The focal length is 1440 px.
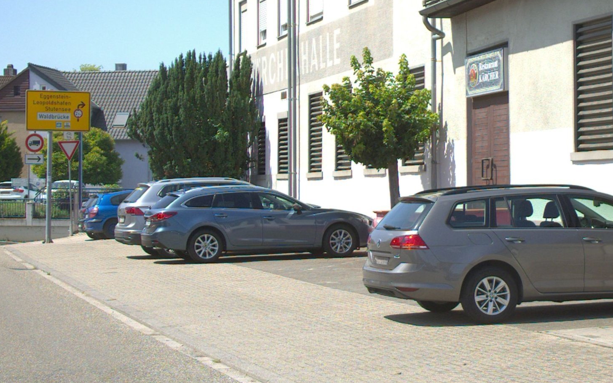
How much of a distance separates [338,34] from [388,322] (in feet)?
68.4

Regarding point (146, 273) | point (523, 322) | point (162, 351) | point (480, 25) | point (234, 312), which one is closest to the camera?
point (162, 351)

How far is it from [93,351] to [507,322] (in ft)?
14.9

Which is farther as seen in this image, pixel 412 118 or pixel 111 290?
pixel 412 118

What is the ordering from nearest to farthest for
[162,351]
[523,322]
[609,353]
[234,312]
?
[609,353] → [162,351] → [523,322] → [234,312]

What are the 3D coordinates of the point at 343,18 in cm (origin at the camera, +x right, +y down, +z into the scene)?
(92, -421, 3549)

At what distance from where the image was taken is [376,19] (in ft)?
109

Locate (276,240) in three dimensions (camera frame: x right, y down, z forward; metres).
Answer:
(-0.59, 0.97, 28.52)

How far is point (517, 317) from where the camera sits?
51.3 ft

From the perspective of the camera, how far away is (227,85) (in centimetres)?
4119

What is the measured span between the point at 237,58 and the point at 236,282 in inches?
787

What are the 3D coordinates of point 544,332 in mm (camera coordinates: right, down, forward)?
(2426, 1426, 14626)

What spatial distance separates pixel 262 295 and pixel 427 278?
16.1 feet

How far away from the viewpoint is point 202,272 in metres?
24.7

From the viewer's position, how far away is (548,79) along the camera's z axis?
954 inches

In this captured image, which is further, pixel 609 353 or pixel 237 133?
pixel 237 133

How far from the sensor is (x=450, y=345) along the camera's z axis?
45.0 feet

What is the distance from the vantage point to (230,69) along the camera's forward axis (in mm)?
41584

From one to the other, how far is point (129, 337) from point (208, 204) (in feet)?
42.6

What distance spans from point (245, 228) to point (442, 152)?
14.1 feet

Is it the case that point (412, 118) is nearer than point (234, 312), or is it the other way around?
point (234, 312)

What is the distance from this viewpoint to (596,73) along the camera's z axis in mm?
22768

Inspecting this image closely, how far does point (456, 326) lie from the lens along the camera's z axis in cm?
1535
